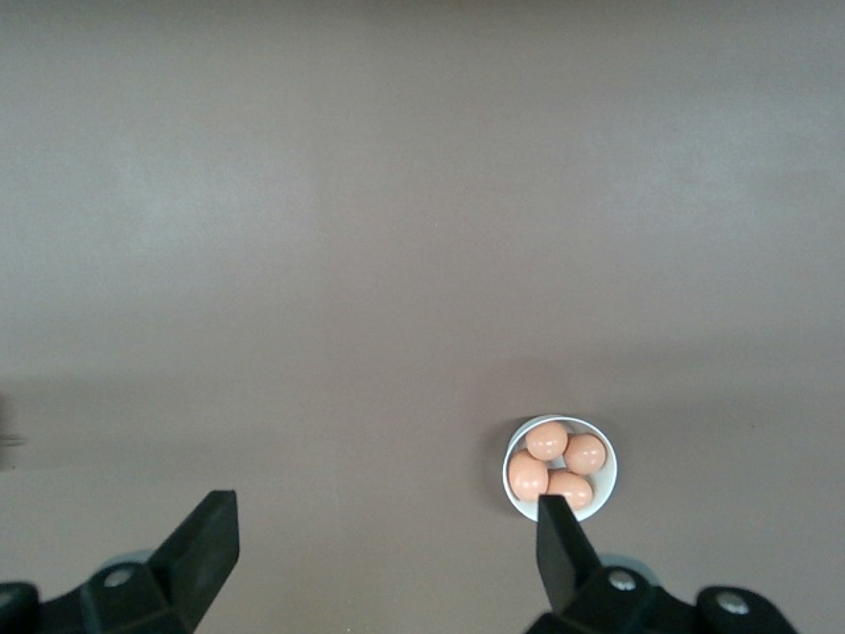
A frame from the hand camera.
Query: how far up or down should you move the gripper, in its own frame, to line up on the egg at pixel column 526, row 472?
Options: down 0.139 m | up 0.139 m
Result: down 0.139 m
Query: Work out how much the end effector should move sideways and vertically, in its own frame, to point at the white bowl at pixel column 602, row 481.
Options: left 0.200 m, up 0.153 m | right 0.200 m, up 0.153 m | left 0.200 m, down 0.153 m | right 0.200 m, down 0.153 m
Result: right 0.200 m, down 0.153 m
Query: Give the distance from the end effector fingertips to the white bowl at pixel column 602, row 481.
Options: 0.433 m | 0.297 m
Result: 0.433 m
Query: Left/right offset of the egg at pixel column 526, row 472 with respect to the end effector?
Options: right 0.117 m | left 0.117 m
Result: right 0.117 m
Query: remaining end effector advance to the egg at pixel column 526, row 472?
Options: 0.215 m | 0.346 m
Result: 0.346 m
